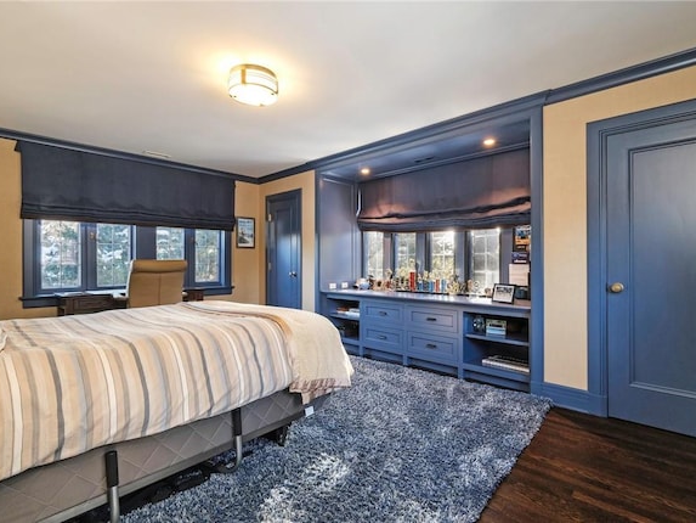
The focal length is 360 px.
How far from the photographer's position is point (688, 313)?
2398mm

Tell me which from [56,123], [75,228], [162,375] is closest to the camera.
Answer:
[162,375]

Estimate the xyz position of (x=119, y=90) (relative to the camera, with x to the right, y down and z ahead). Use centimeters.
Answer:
(-174, -130, 270)

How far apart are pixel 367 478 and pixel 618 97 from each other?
2972 millimetres

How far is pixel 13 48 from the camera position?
213 cm

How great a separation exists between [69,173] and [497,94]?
4337 millimetres

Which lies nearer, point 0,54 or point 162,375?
point 162,375

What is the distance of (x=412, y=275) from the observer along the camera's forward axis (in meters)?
4.53

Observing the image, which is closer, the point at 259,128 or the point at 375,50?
the point at 375,50

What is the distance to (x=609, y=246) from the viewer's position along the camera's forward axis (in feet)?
8.66

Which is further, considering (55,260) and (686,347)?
(55,260)

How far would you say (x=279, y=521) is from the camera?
1.52m

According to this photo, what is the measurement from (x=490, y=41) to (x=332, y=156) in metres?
2.55

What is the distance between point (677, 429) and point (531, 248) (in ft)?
4.82

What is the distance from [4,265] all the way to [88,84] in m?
2.22

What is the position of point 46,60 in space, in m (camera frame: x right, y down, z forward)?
(-1.94, -1.29, 2.27)

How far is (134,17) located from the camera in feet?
6.21

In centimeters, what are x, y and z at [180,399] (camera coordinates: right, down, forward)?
(-72, 59, 152)

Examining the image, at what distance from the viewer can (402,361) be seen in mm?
3912

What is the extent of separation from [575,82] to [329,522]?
3.18 meters

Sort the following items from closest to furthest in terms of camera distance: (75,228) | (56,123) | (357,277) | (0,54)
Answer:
(0,54), (56,123), (75,228), (357,277)

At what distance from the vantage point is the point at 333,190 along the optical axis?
4910mm

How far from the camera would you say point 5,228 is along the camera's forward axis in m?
3.49
